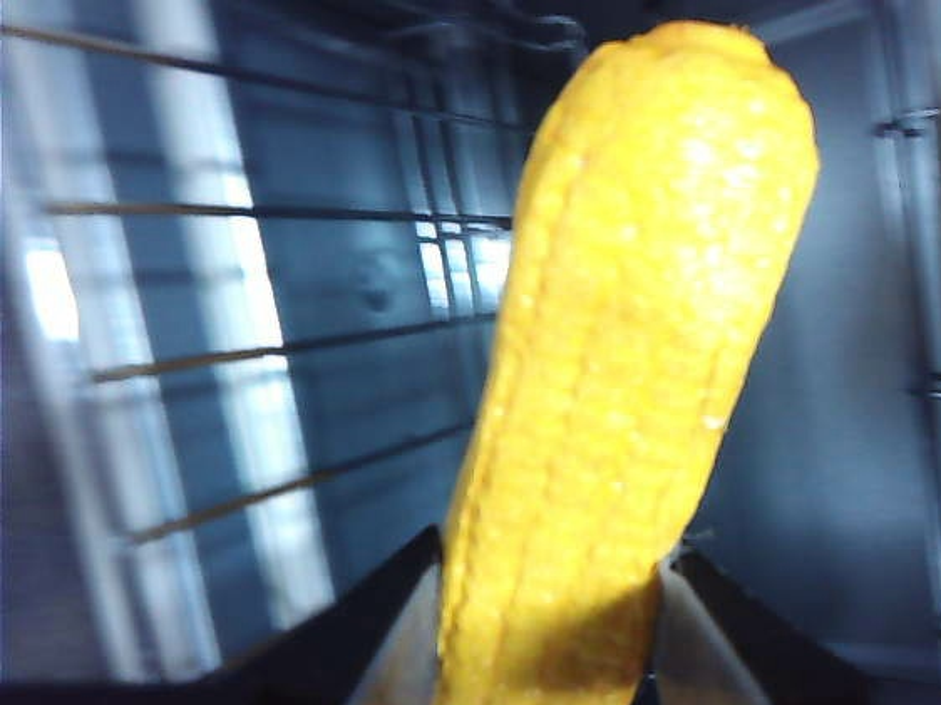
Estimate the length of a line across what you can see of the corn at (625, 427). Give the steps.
Actual size ≈ 3.4 cm
Edge pixels: (489, 380), (713, 458)
Apparent size = sqrt((713 - 489)^2 + (458 - 380)^2) = 237 px
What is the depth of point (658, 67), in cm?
9.2
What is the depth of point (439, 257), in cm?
27.7
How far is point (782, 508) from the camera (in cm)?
32.9
